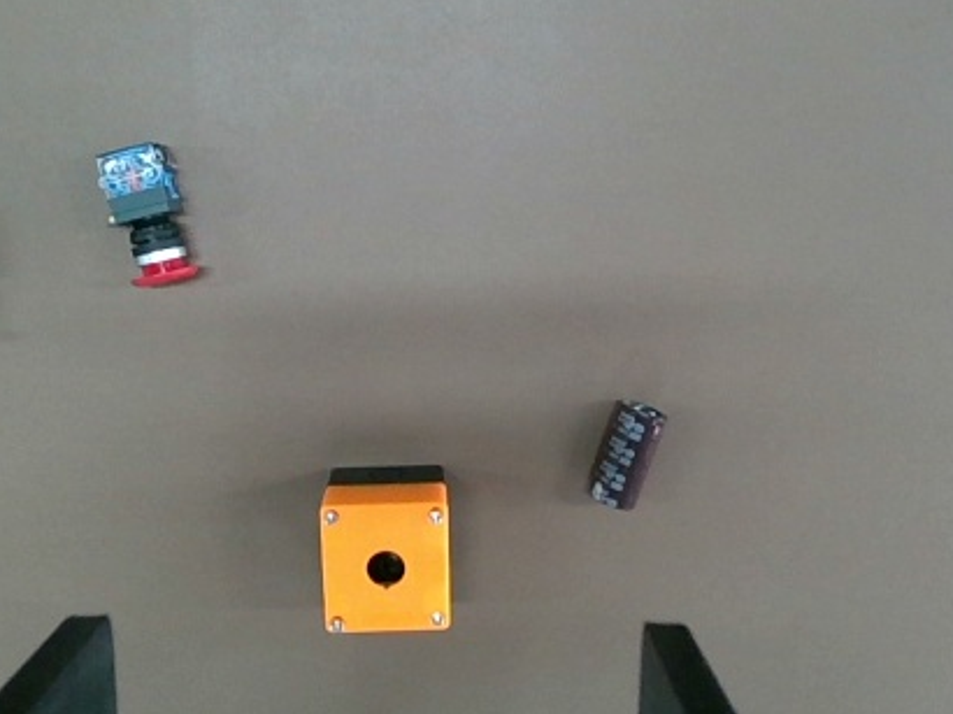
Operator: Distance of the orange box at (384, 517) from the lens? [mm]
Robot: 506
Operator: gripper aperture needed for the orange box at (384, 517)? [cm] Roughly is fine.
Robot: 7
